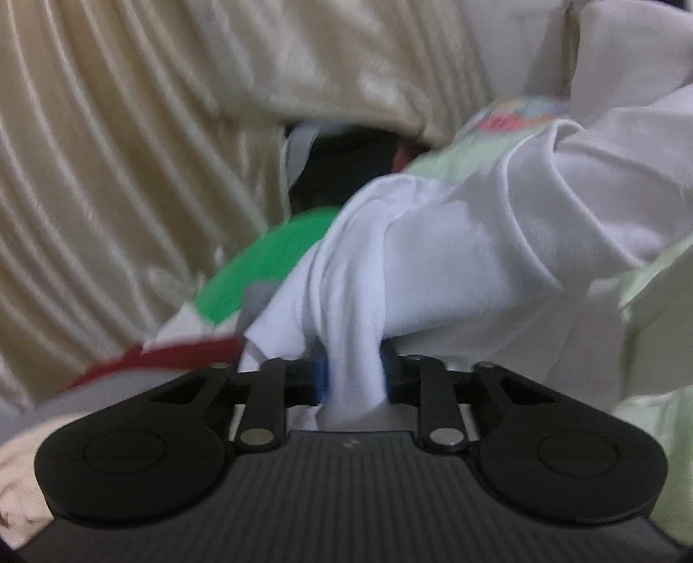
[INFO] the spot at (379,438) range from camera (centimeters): 6.4
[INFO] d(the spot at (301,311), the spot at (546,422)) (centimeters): 10.6
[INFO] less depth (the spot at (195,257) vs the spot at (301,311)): spot at (301,311)
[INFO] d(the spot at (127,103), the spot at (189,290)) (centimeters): 51.6
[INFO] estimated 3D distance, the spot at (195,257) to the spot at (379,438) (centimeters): 81.5
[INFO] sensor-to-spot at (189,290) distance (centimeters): 76.8
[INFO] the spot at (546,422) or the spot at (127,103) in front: spot at (546,422)
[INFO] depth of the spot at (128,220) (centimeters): 64.8
